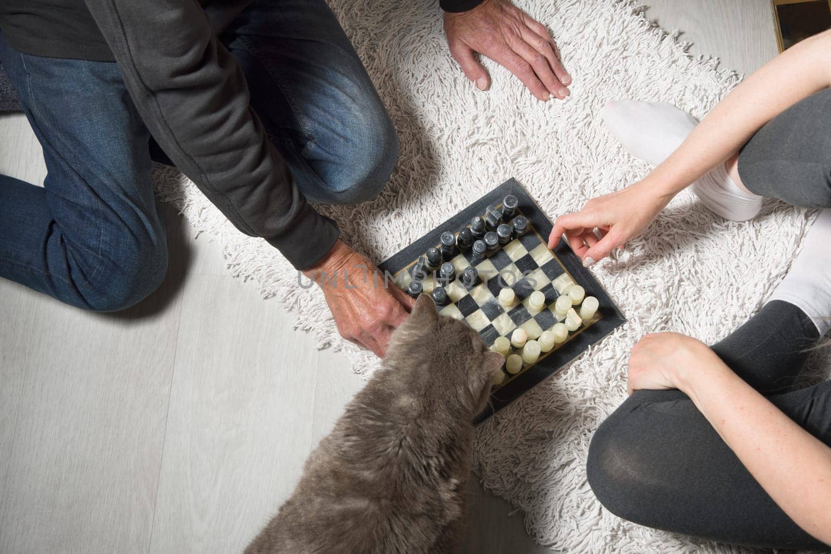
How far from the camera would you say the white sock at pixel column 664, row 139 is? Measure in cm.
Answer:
88.1 cm
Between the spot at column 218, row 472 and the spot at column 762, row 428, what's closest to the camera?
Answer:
the spot at column 762, row 428
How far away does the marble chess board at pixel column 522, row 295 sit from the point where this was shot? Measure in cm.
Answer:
86.6 cm
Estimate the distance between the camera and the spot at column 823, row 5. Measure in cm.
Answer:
98.0 cm
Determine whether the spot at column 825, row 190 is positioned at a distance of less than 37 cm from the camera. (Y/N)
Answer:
N
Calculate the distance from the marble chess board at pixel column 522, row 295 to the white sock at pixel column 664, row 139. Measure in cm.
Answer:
27.1 cm
